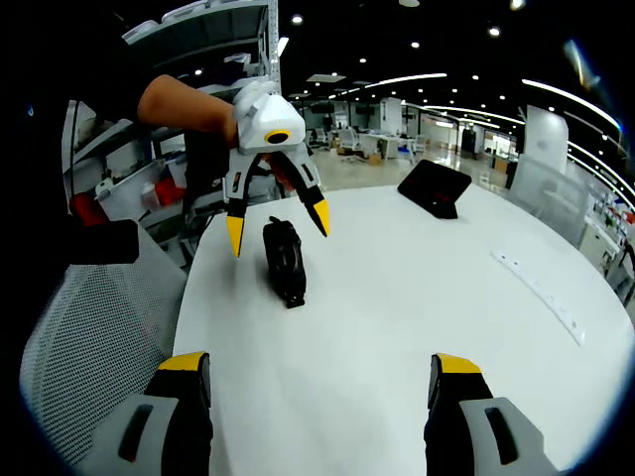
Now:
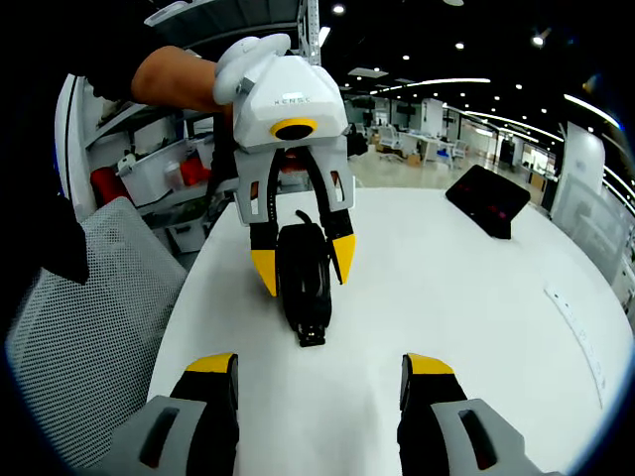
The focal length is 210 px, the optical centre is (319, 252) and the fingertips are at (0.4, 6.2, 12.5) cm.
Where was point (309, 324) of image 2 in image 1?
[291, 291]
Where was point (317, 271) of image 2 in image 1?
[292, 250]
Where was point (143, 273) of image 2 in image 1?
[150, 280]
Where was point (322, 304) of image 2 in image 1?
[299, 275]
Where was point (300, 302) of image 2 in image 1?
[283, 275]
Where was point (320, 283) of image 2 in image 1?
[296, 259]
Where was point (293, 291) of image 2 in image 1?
[277, 265]
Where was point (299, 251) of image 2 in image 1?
[278, 235]
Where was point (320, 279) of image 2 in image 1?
[296, 256]
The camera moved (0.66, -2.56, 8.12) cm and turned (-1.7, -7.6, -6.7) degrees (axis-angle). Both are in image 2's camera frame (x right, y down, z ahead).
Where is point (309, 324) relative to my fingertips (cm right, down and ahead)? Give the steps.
In image 1: (291, 291)
Lens distortion: too large to triangulate
Depth by eye ≈ 18.3 cm
Right of the camera ≈ -0.9 cm
Down from the camera ≈ 6.6 cm
From the fingertips = (right, down, depth) - fingertips = (-0.9, 6.6, 18.3) - (0.4, 6.2, 12.5) = (-1.3, 0.4, 5.8) cm
Between the fingers? no
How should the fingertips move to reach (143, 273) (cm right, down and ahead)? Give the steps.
In image 1: (150, 280)
Lens distortion: too large to triangulate
Depth by eye ≈ 21.2 cm
Right of the camera ≈ -24.1 cm
Down from the camera ≈ 2.9 cm
From the fingertips = (right, down, depth) - fingertips = (-24.1, 2.9, 21.2) - (0.4, 6.2, 12.5) = (-24.5, -3.3, 8.7) cm
Between the fingers? no
